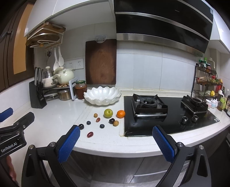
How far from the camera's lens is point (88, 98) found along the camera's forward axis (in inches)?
21.52

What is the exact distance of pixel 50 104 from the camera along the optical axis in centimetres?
60.2

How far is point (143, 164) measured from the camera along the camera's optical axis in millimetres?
344

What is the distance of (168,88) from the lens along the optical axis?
0.750 metres

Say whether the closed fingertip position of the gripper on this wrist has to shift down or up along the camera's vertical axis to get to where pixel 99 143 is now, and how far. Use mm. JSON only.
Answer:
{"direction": "down", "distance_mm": 137}

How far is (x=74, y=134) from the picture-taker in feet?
0.294

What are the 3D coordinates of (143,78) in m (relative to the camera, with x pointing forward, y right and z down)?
(0.736, 0.232, -0.182)

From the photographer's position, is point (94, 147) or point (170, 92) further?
point (170, 92)

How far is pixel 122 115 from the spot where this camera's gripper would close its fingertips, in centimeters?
33.4

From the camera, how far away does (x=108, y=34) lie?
0.602m

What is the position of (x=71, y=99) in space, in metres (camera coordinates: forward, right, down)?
(0.702, -0.391, 0.003)

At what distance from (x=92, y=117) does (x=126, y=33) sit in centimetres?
59.3

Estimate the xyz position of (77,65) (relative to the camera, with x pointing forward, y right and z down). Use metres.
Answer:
(0.721, -0.361, -0.312)

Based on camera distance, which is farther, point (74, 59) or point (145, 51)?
point (74, 59)

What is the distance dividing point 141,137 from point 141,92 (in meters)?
0.505

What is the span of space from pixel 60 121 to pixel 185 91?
3.716 feet

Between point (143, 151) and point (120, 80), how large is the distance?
0.606m

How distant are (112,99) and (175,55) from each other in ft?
2.296

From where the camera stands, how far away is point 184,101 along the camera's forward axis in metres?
0.567

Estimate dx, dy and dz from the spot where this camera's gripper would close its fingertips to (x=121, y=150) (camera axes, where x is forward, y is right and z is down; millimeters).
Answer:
(153, 20, 150)

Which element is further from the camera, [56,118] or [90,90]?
[90,90]

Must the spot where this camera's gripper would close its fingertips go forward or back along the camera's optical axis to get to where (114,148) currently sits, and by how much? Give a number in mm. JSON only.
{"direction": "forward", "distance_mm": 164}

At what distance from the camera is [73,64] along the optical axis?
2.363ft

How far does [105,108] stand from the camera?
1.875ft

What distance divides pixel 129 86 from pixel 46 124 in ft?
2.290

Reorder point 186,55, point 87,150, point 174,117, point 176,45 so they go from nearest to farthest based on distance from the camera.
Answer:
point 87,150 → point 174,117 → point 176,45 → point 186,55

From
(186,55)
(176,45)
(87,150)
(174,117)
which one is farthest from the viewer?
(186,55)
